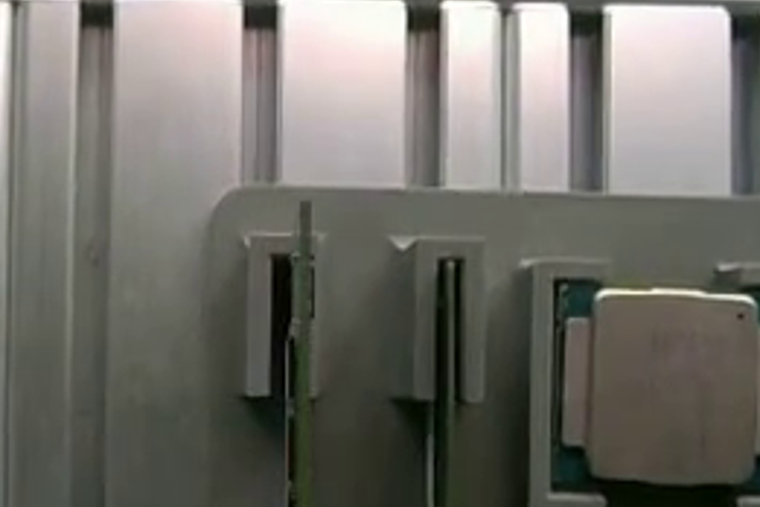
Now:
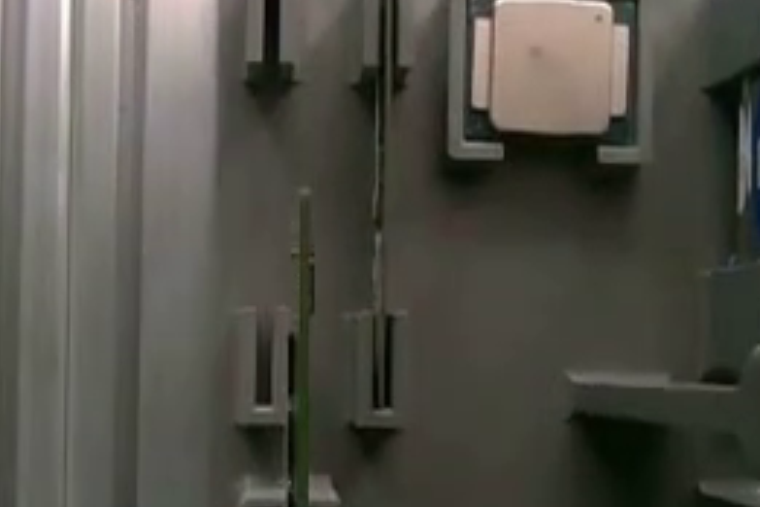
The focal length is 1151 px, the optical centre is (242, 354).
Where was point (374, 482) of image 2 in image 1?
out of view
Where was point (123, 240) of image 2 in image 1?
out of view
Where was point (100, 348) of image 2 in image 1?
out of view
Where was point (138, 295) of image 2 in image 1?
out of view
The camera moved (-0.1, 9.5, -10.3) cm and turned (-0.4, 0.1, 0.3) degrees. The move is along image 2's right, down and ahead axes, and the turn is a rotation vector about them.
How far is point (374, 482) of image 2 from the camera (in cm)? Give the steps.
Match in image 1: out of view, so can't triangulate
Estimated depth ≈ 36.7 cm
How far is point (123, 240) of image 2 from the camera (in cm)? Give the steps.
Match in image 1: out of view, so can't triangulate
Estimated depth ≈ 37.9 cm
